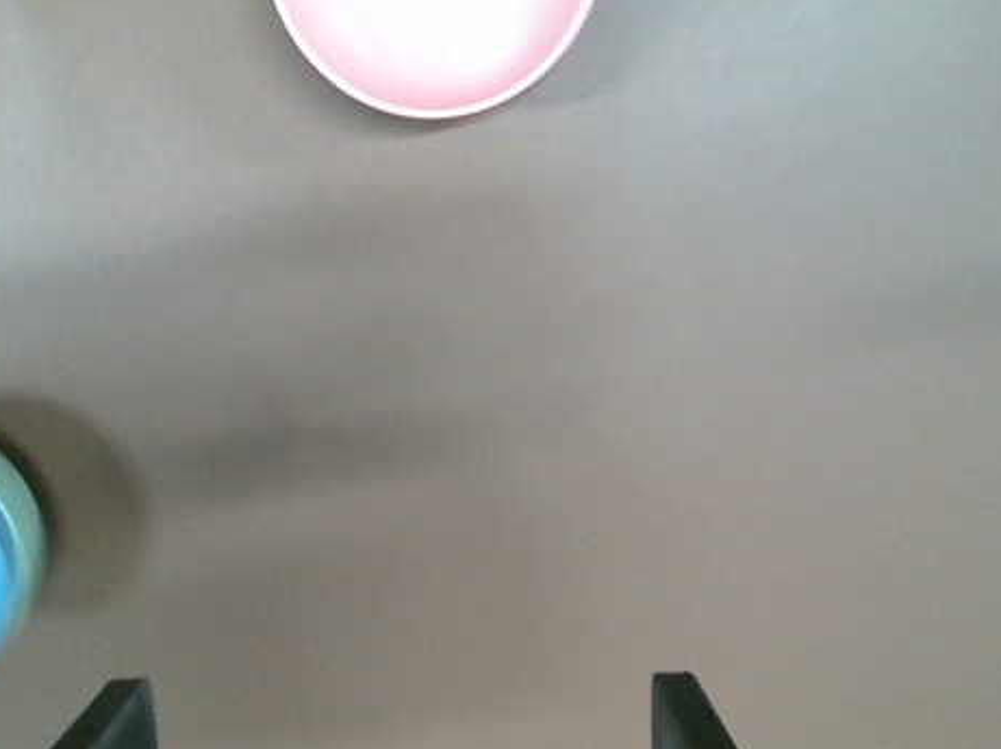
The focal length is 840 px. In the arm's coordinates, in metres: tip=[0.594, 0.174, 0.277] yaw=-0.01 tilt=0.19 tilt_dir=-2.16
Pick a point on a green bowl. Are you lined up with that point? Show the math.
Green bowl: pixel (31, 526)
Where the gripper would land: (492, 351)
Gap right in the image ≈ -0.246 m
Gap up in the image ≈ -0.092 m
Image right, in the arm's axes = (cos(yaw), sin(yaw)) = (cos(-0.01), sin(-0.01)) = (1.000, -0.010)
Image up, in the arm's axes = (-sin(yaw), cos(yaw)) = (0.010, 1.000)
Move = gap right * image right + gap up * image up = -0.246 * (1.000, -0.010) + (-0.092) * (0.010, 1.000) = (-0.247, -0.090) m
Target = tip + move = (0.594, 0.174) + (-0.247, -0.090) = (0.347, 0.084) m
Length of the move = sqrt((-0.247)^2 + (-0.090)^2) = 0.263 m
Lined up (within 0.02 m)? 0.263 >= 0.02, so no
